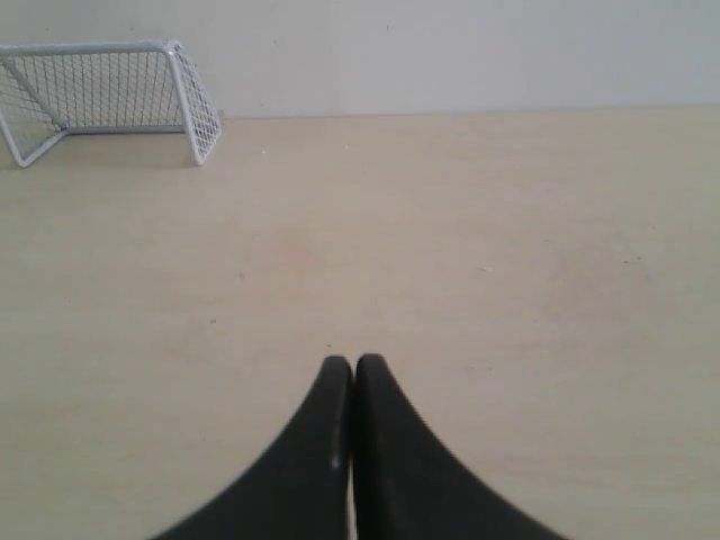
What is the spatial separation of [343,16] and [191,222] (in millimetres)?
284

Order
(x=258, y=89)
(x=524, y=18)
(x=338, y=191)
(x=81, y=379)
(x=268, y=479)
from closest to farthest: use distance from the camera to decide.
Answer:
(x=268, y=479) < (x=81, y=379) < (x=338, y=191) < (x=524, y=18) < (x=258, y=89)

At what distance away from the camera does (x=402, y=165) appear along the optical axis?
22.13 inches

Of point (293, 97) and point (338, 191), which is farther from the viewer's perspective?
point (293, 97)

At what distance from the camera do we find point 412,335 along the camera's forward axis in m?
0.365

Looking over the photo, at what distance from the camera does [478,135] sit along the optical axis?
24.00 inches

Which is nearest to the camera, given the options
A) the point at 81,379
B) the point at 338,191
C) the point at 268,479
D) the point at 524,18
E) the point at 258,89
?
the point at 268,479

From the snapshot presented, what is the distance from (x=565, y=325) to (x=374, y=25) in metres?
0.398

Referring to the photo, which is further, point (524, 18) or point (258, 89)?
point (258, 89)

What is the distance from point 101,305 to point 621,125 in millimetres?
546

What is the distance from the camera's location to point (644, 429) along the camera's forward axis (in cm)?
29.9

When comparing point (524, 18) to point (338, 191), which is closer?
point (338, 191)

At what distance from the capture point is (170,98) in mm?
632

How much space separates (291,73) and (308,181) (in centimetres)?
17.1

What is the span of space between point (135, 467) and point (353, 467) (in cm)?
24.3

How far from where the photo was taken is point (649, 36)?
1.949 ft

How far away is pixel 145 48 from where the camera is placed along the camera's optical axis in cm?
52.8

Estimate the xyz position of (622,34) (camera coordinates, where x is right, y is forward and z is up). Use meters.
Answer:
(0.281, 0.595, 0.227)

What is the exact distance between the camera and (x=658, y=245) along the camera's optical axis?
16.89 inches

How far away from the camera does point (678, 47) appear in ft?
1.966

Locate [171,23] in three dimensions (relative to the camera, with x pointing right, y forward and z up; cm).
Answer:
(-20.7, 62.0, 25.0)

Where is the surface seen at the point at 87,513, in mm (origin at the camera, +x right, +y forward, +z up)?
(-134, 277, -131)

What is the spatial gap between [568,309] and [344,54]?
394 mm
